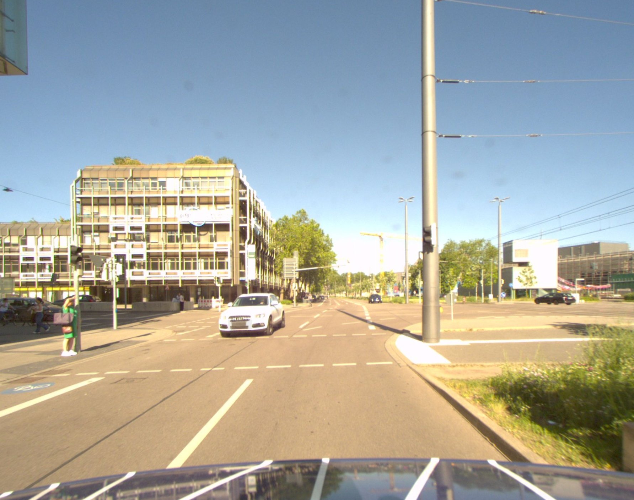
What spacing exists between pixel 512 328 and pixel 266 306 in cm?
950

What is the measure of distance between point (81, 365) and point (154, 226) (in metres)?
45.3

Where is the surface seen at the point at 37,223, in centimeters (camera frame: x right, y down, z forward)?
(-4648, -421, 5664)

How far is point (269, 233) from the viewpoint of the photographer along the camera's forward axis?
6746 cm

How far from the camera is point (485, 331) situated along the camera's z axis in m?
10.9

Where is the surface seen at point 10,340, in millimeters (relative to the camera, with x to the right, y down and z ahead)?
(-12432, 3715, 13099)

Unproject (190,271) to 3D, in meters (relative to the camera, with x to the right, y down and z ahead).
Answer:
(-18.28, 3.24, 47.61)

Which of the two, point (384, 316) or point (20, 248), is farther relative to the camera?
point (20, 248)

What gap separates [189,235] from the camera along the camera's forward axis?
50.9 meters

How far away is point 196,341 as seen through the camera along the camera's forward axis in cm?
1194

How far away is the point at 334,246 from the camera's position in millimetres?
70477

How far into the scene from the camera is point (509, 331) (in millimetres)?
10735

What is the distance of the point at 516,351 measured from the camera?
776 cm

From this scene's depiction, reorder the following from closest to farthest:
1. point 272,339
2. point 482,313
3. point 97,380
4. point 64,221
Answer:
point 97,380, point 272,339, point 482,313, point 64,221

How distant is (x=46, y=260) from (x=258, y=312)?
56.7 m

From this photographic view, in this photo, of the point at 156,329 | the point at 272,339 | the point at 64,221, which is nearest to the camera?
the point at 272,339

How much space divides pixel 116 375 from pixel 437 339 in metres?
7.99

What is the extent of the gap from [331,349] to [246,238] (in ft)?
152

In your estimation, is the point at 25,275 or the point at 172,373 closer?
the point at 172,373

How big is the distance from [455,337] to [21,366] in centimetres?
1238

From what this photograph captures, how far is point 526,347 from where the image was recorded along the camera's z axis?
8.11 meters

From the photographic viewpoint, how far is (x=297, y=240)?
5426 cm

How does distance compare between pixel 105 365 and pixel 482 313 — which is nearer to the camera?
pixel 105 365
